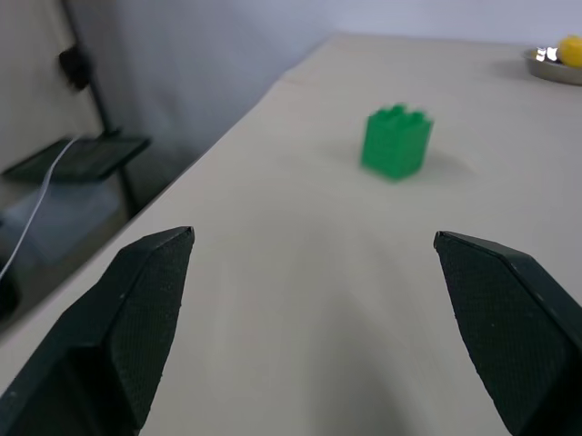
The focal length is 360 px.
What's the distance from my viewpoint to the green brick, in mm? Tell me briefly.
Depth: 252 mm.
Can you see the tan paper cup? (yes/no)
No
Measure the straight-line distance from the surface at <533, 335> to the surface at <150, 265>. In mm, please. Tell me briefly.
Around 73 mm.
